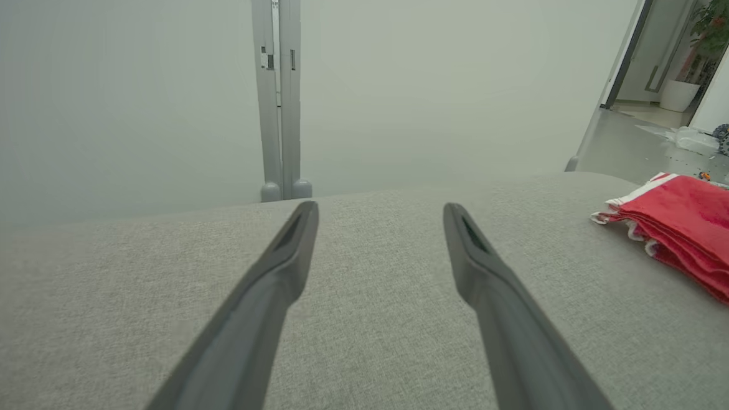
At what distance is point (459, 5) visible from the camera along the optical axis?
0.606 m

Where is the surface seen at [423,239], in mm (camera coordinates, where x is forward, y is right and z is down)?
(287, 56, 32)

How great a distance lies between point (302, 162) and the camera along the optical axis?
65.6 centimetres

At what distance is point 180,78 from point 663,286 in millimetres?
683

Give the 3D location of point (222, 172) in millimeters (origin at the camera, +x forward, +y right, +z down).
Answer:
(601, -279, -64)

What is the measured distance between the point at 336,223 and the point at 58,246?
0.233 meters

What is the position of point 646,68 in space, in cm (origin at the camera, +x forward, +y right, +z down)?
(367.8, 369.3, -179.4)

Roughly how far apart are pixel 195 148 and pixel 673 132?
3.954 m

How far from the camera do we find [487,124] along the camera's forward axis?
0.795 metres

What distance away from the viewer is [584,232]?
1.073ft

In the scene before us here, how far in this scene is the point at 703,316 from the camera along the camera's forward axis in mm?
229

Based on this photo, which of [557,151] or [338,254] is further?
[557,151]

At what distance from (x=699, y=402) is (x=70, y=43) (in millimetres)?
769

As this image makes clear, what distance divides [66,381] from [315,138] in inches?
21.39

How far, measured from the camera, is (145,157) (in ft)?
1.755

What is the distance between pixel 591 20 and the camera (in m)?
0.752

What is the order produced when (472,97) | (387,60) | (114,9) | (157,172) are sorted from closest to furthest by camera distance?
(114,9), (157,172), (387,60), (472,97)

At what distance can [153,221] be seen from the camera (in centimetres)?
29.1

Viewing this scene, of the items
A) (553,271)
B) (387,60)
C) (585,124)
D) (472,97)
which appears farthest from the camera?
(585,124)

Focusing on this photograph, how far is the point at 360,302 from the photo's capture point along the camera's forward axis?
0.701ft

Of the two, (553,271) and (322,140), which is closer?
(553,271)

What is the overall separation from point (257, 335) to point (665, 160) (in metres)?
3.110

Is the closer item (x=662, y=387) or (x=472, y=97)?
(x=662, y=387)
